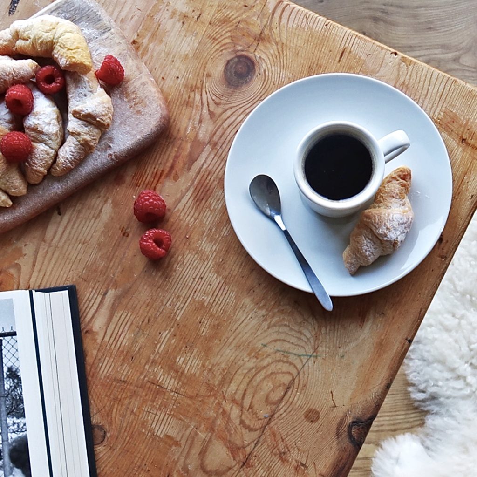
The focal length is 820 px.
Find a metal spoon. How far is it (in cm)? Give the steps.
Position in the image: (273, 212)
Edge pixels: (255, 177), (330, 310)
Size in the image = √((330 − 255)² + (310 − 177)²) = 153 px
Real size ≈ 10.9 cm
Depth = focal length × real size / size in the image = 820 × 10.9 / 153 = 58.4 cm
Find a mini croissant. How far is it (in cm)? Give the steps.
Position in the image: (82, 120)
Edge pixels: (68, 172), (93, 71)
Size in the image = √((93 − 68)² + (172 − 71)²) = 104 px
Real size ≈ 7.4 cm
Depth = focal length × real size / size in the image = 820 × 7.4 / 104 = 58.3 cm
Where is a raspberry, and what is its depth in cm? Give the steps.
Position in the image: (155, 243)
Edge pixels: (142, 254), (168, 232)
Size in the image = √((168 − 142)² + (254 − 232)²) = 34 px
Real size ≈ 2.5 cm
Depth = focal length × real size / size in the image = 820 × 2.5 / 34 = 60.3 cm
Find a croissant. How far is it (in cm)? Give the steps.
Position in the image: (382, 222)
Edge pixels: (351, 274), (410, 169)
Size in the image = √((410 − 351)² + (274 − 169)²) = 120 px
Real size ≈ 8.3 cm
Depth = focal length × real size / size in the image = 820 × 8.3 / 120 = 56.7 cm
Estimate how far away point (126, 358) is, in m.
0.605
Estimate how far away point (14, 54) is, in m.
0.601
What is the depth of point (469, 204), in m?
0.595
